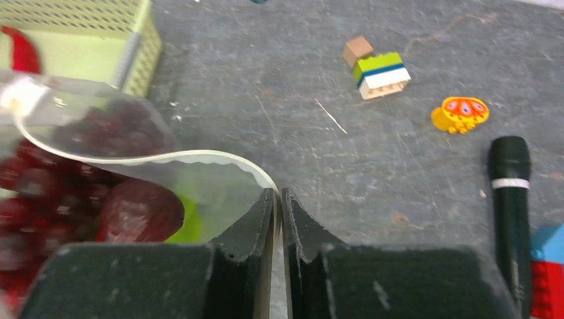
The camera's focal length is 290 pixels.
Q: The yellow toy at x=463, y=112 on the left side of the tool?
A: No
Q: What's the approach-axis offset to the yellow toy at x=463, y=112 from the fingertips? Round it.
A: Estimated 9 inches.
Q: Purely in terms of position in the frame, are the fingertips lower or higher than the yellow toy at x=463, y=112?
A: The fingertips are lower in the frame.
